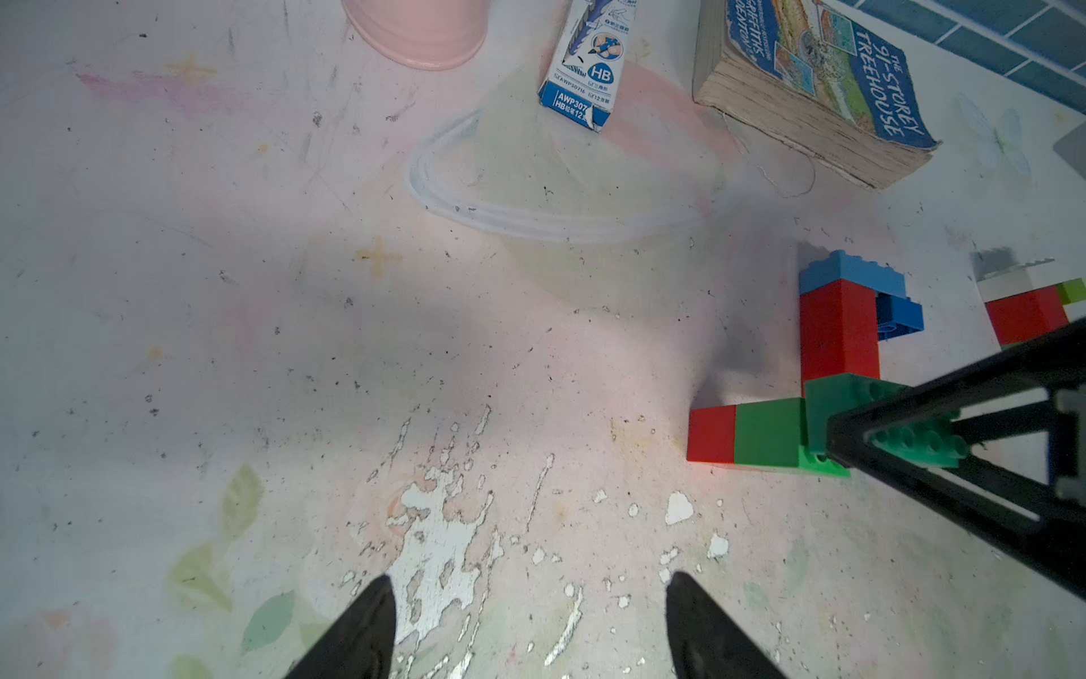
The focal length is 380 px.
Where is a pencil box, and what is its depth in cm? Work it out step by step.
Pixel: (581, 71)
Endpoints: (557, 44), (622, 68)
Size in pixels = √((622 - 557)² + (68 - 44)²) = 69 px
Physical size ≈ 4.9 cm
Distance from the camera = focal length × physical size / size in pixels = 380 × 4.9 / 69 = 27.0 cm
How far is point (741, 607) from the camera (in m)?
0.24
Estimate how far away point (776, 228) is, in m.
0.30
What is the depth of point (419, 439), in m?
0.21
